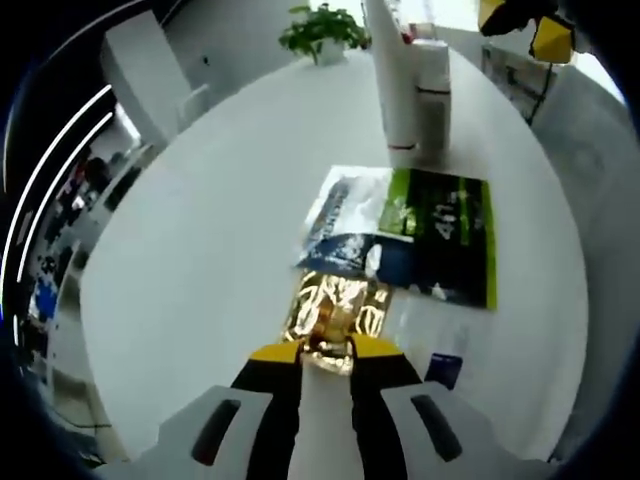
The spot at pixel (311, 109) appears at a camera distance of 35.4 cm.
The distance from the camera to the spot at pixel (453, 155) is 18.8 cm.
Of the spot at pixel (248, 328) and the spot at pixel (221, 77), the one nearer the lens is the spot at pixel (248, 328).
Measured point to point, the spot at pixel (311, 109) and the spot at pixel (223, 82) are 310.8 cm apart.
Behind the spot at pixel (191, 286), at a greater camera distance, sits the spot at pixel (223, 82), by 202.0 cm.
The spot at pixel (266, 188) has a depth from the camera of 23.5 cm.
